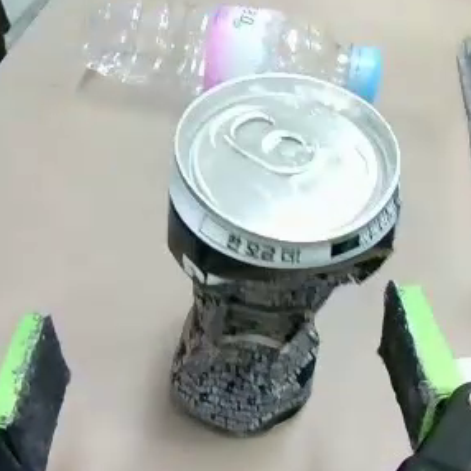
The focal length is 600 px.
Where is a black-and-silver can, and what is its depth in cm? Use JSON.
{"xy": [285, 181], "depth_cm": 13.2}
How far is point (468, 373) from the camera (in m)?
0.103
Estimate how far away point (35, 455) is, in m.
0.109
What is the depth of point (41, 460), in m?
0.112
